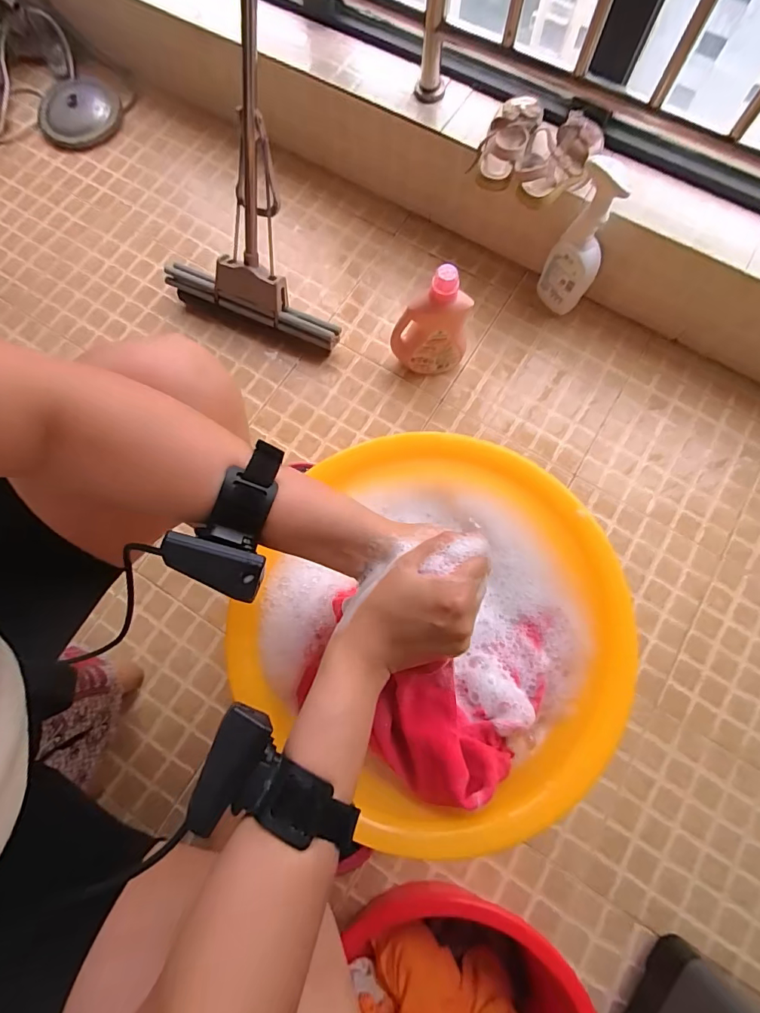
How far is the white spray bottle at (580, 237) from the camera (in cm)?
87.8
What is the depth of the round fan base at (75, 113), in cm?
111.1
